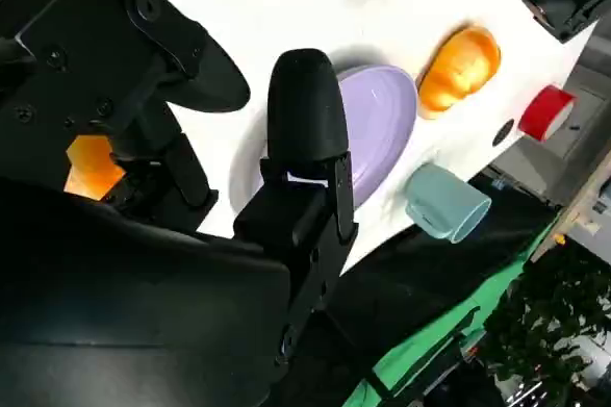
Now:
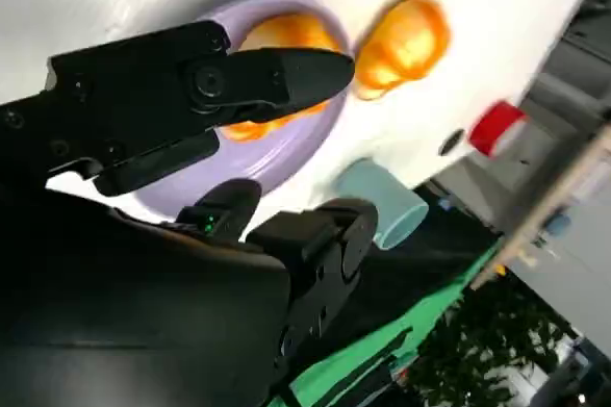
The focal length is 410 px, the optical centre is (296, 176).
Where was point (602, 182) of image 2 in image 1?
out of view
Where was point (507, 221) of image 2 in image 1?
[562, 189]
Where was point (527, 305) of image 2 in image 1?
[592, 271]
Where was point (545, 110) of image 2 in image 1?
[592, 72]
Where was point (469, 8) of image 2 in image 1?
[512, 21]
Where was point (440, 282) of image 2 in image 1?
[504, 261]
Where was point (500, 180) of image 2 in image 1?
[550, 150]
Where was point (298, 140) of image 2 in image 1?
[376, 162]
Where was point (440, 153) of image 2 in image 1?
[493, 144]
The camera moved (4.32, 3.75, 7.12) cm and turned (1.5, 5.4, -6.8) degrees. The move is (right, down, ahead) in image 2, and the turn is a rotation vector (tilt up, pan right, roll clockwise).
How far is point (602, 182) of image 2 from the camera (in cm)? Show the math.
In image 1: out of view, so can't triangulate
Estimated depth ≈ 172.6 cm
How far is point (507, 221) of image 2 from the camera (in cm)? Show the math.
In image 1: (562, 189)
Lens distortion: small
With the camera's turn undone = (562, 189) rotated by (-1.5, -5.4, 6.8) degrees = (507, 226)
Parallax in y = 226 − 221 = 5 px, too small to triangulate
Estimated depth ≈ 202.6 cm
